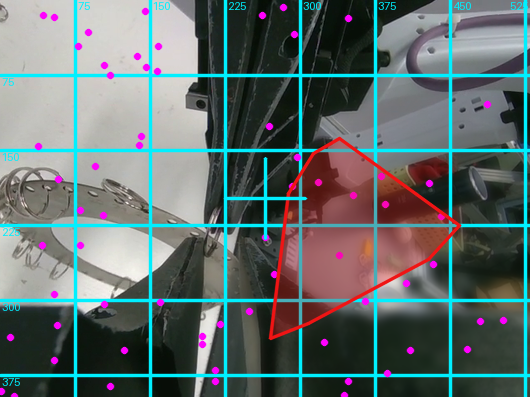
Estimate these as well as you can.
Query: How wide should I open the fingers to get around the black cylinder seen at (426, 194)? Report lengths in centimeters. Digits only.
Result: 6.5
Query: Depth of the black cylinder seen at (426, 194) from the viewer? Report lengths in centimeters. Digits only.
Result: 73.8
